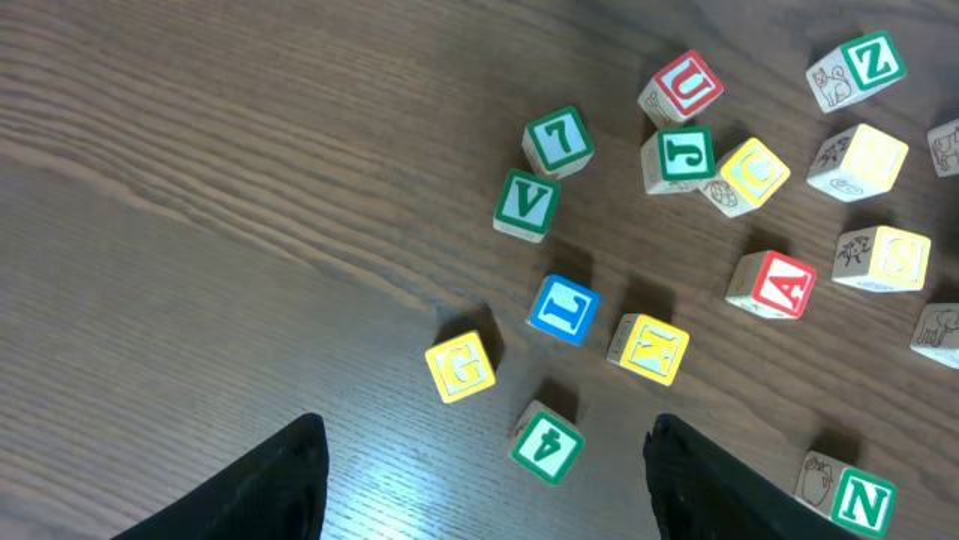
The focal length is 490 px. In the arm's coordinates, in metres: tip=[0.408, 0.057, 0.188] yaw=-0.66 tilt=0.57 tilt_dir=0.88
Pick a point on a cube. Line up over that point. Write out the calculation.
Cube: pixel (860, 68)
Going straight down, the gripper lands at: (475, 369)
Offset right in the picture ≈ 0.217 m
Offset up in the picture ≈ 0.169 m
Picture right, in the arm's axes = (cos(yaw), sin(yaw)) = (cos(-0.66), sin(-0.66)) = (0.790, -0.613)
Picture up, in the arm's axes = (-sin(yaw), cos(yaw)) = (0.613, 0.790)
Move = offset right · picture right + offset up · picture up = 0.217 · (0.790, -0.613) + 0.169 · (0.613, 0.790) = (0.275, 0.000) m
Goal = tip + move = (0.408, 0.057) + (0.275, 0.000) = (0.683, 0.057) m
Distance to move = √(0.275² + 0.000²) = 0.275 m
Lined up before moving (within 0.02 m)? 0.275 ≥ 0.02, so no
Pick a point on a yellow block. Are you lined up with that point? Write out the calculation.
Yellow block: pixel (460, 368)
Going straight down, the gripper lands at: (475, 369)
Offset right in the picture ≈ -0.007 m
Offset up in the picture ≈ 0.001 m
Picture right, in the arm's axes = (cos(yaw), sin(yaw)) = (cos(-0.66), sin(-0.66)) = (0.790, -0.613)
Picture up, in the arm's axes = (-sin(yaw), cos(yaw)) = (0.613, 0.790)
Move = offset right · picture right + offset up · picture up = -0.007 · (0.790, -0.613) + 0.001 · (0.613, 0.790) = (-0.005, 0.005) m
Goal = tip + move = (0.408, 0.057) + (-0.005, 0.005) = (0.403, 0.062) m
Distance to move = √((-0.005)² + 0.005²) = 0.007 m
Lined up (within 0.02 m)? 0.007 < 0.02, so yes
